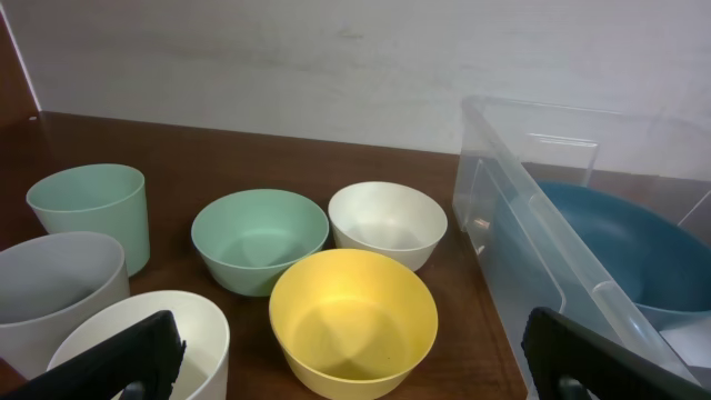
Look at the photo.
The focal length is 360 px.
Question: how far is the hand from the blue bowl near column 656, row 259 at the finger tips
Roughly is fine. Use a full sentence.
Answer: The gap from the gripper tips to the blue bowl near column 656, row 259 is around 40 cm.

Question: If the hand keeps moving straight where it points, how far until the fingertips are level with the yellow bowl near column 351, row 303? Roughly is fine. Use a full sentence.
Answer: In the gripper's forward direction, the gap from the tips to the yellow bowl near column 351, row 303 measures 17 cm.

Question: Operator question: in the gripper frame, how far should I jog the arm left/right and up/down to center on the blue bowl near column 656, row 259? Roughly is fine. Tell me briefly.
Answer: The gripper should go 30 cm right and 14 cm down.

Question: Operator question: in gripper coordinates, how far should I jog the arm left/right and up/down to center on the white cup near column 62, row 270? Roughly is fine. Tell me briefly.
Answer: Shift 20 cm left and 7 cm down.

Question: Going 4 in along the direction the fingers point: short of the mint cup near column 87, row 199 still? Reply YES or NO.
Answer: YES.

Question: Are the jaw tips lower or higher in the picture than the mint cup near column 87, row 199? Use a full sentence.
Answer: The jaw tips are lower in the picture.

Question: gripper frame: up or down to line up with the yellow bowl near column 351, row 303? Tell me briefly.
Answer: Move the gripper down.

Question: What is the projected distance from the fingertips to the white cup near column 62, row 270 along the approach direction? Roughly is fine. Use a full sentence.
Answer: The approach depth from the fingertips to the white cup near column 62, row 270 is about 12 cm.

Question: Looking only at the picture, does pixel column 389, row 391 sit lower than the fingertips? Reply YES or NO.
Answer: YES.

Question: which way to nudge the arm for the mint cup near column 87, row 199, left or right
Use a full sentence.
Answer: In the photo, the mint cup near column 87, row 199 is found to the left of the gripper.

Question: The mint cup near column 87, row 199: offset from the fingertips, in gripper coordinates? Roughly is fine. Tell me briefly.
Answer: You'd move 24 cm left, 6 cm down and 21 cm forward.

